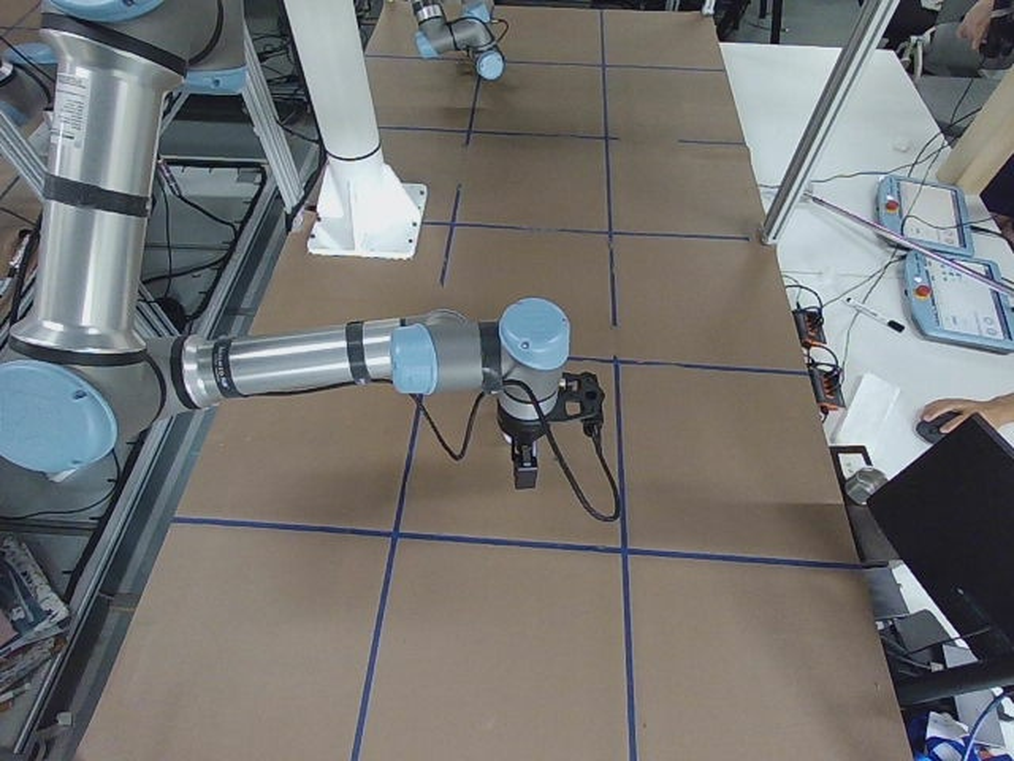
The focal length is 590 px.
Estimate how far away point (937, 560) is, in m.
0.880
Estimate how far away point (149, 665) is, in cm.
90.9
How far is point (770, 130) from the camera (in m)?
1.906
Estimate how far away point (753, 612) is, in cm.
95.2
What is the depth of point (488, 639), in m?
0.929
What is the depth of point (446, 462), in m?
1.105
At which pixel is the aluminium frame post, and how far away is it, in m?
(864, 37), 1.029 m
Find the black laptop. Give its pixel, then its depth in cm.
(946, 517), 83.9 cm
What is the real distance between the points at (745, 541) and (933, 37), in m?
2.772
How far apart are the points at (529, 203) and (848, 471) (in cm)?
95.8
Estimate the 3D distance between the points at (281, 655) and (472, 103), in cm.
156.9
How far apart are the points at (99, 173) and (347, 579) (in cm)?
69.9
